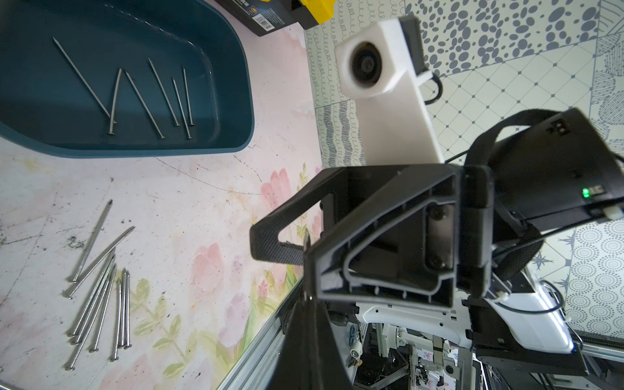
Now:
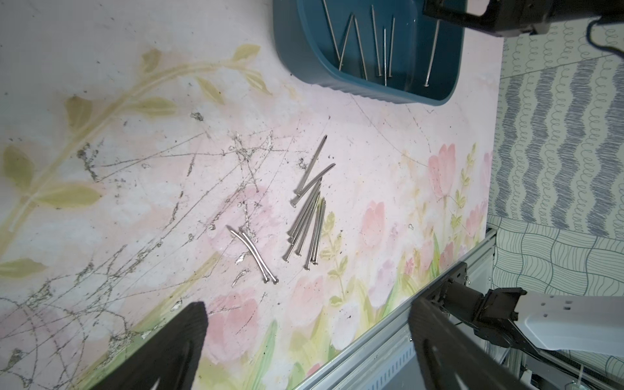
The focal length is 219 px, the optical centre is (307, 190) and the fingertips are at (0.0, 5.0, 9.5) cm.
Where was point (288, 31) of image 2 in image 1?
out of view
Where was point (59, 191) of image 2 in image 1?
out of view
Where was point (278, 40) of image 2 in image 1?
out of view
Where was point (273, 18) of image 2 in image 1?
out of view
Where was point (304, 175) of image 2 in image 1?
[83, 254]
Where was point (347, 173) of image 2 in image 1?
[156, 230]
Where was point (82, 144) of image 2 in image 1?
out of view
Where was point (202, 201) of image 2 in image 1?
out of view
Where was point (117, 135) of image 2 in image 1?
out of view
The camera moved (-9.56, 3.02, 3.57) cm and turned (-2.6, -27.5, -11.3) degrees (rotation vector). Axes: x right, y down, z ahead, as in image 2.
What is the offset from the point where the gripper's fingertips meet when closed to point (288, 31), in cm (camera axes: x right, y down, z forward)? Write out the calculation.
Match in image 1: out of view, so can't triangulate
Depth by eye: about 17.4 cm
Right of the camera: about -1.5 cm
Down from the camera: about -11.8 cm
From the fingertips = (right, down, depth) - fingertips = (-1.5, -11.8, 17.4) - (0.0, 5.0, 9.5) = (-1.5, -16.8, 7.9) cm
Between the fingers? no
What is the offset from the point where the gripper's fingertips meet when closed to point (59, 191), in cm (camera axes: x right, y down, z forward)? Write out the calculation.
Match in image 1: out of view, so can't triangulate
Depth by eye: about 14.4 cm
Right of the camera = (x - centre x) * depth / focal length = (59 - 307) * 14.4 / 219 = -16.3 cm
Down from the camera = (y - centre y) * depth / focal length = (191 - 190) * 14.4 / 219 = 0.1 cm
From the fingertips = (right, down, depth) - fingertips = (-16.3, 0.1, 14.4) - (0.0, 5.0, 9.5) = (-16.3, -4.9, 4.9) cm
Between the fingers? no
